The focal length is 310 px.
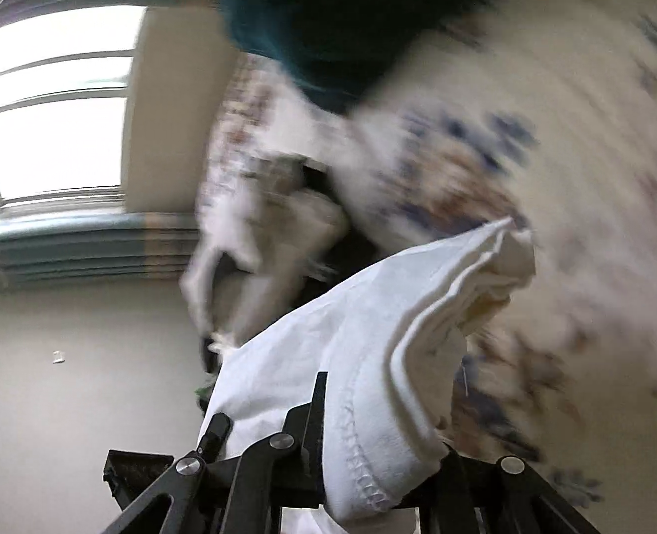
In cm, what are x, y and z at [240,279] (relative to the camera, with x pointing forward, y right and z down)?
(45.7, -13.5, 1.7)

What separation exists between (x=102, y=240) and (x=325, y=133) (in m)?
2.031

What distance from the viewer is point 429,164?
0.360m

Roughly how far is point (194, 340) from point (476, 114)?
254.7 cm

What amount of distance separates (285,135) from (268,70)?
13.88 inches

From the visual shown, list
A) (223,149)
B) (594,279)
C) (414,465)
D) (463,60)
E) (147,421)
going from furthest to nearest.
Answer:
(147,421) → (223,149) → (463,60) → (594,279) → (414,465)

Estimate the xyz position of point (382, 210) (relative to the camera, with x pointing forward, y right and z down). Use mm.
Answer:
(433, 77, -82)

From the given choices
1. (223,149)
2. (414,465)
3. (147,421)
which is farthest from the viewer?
(147,421)

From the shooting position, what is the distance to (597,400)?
0.179m

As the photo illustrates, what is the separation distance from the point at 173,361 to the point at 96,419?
818 millimetres

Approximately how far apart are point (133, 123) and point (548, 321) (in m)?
1.833

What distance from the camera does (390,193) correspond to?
42.0cm

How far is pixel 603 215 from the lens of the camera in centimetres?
18.8

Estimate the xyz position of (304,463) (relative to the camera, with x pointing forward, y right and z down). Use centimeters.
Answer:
(6.9, -0.7, 5.2)

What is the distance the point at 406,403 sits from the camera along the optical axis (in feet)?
0.228

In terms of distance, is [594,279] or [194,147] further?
[194,147]

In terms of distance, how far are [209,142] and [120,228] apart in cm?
90.8

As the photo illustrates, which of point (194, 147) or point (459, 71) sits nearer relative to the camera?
point (459, 71)

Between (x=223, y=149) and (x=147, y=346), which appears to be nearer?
(x=223, y=149)

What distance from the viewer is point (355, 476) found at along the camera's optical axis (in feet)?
0.201

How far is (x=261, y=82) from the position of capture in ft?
2.882

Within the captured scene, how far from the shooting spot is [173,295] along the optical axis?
2.468 metres

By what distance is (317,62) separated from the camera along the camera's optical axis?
1.288ft
